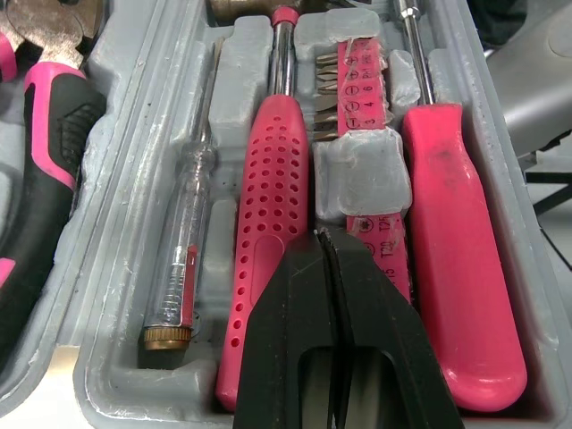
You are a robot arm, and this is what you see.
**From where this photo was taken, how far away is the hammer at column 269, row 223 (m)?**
Around 0.106 metres.

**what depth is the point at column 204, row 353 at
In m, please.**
Looks like 0.101 metres.

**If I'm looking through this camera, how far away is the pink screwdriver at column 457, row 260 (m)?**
I'd say 0.096 metres.

